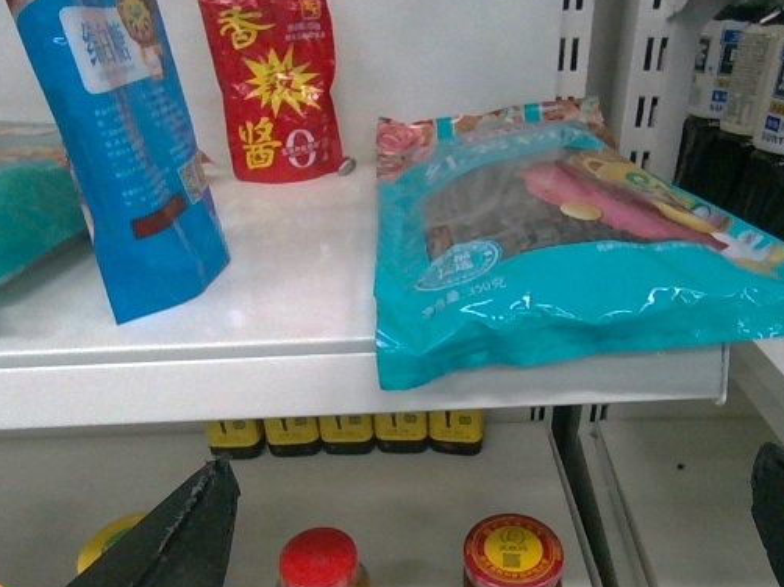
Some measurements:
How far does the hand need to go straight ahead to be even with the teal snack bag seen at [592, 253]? 18.4 centimetres
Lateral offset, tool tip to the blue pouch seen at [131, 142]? 14.4 centimetres to the left
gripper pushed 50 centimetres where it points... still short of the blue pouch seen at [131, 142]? no
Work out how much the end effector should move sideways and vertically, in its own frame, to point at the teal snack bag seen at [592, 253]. 6.3 centimetres to the right / 3.6 centimetres down
